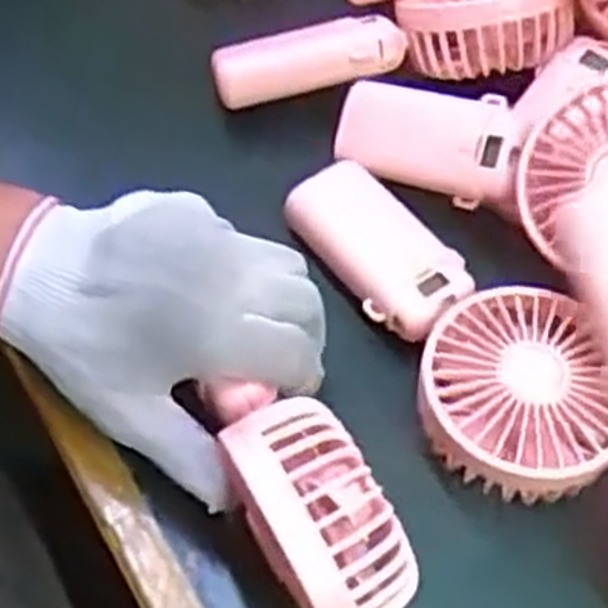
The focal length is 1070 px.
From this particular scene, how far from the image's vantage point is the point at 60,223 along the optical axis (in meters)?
0.429

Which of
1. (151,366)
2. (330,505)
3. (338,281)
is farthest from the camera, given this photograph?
(338,281)

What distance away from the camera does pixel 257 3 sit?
0.598 meters

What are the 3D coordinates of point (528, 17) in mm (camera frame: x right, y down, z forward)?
(107, -136, 507)

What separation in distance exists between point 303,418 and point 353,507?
0.121 ft

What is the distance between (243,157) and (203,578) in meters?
0.215

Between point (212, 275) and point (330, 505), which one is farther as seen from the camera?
point (212, 275)

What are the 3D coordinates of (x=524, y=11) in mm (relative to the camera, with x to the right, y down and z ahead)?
(104, -138, 504)

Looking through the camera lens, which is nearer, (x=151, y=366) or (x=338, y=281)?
(x=151, y=366)

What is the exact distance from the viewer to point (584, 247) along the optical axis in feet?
1.462

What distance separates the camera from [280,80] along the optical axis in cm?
53.1

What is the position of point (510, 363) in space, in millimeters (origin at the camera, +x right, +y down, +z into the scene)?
(84, 24, 440)

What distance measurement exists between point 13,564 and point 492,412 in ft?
0.889

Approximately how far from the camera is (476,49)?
52.7cm

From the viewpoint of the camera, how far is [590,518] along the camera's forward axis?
17.93 inches

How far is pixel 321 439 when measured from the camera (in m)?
0.375

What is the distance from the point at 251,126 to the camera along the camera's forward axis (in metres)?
0.540

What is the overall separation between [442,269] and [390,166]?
0.063 metres

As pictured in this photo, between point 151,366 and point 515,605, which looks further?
point 515,605

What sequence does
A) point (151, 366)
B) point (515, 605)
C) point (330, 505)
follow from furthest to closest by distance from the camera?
point (515, 605), point (151, 366), point (330, 505)

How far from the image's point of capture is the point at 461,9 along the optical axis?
509 mm

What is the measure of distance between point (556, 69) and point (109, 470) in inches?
11.22

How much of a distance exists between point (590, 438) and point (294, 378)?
12.4 cm
